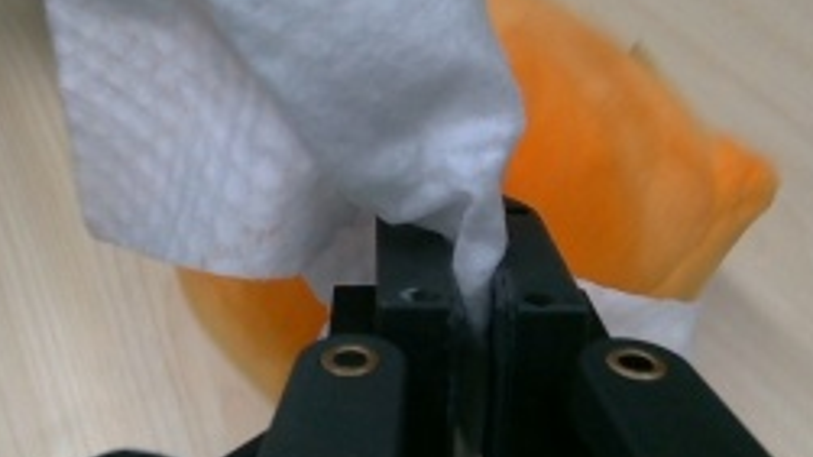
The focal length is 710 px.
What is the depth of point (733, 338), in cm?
20.3
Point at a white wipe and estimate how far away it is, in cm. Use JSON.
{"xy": [263, 50], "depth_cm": 7.9}
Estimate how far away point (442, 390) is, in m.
0.075
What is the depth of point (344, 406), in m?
0.062
